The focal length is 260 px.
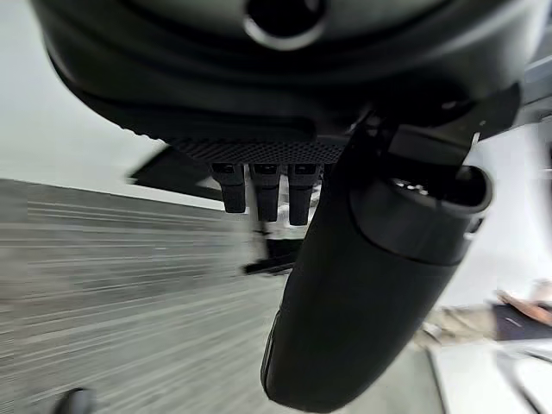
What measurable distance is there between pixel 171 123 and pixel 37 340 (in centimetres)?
70.7

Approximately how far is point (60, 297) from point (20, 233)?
157mm

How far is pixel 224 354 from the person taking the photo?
2.885 feet

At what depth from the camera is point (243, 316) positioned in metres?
1.00

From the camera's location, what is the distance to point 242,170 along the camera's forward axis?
131 mm

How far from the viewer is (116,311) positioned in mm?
645

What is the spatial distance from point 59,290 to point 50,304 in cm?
3.3

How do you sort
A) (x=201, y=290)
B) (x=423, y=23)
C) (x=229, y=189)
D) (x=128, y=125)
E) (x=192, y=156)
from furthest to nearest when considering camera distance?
(x=201, y=290) > (x=229, y=189) > (x=192, y=156) > (x=128, y=125) > (x=423, y=23)

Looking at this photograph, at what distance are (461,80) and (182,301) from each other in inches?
34.52

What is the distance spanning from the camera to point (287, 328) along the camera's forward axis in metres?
0.07

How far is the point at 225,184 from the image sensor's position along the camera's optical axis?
0.14 meters

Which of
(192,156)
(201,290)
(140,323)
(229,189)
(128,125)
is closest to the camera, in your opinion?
(128,125)

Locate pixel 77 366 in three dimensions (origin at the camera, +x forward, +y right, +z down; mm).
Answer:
(555, -450, 320)

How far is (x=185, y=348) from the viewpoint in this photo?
0.77 meters

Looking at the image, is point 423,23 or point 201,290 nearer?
point 423,23

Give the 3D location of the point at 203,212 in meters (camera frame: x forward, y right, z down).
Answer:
(0.959, -0.310, -0.014)

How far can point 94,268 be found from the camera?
2.061 ft

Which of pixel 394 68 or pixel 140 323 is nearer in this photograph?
pixel 394 68

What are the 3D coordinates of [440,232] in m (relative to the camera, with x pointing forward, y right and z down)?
(0.050, 0.029, 0.003)

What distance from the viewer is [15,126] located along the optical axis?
369mm

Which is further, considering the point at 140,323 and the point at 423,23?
the point at 140,323

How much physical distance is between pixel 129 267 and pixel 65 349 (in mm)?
213
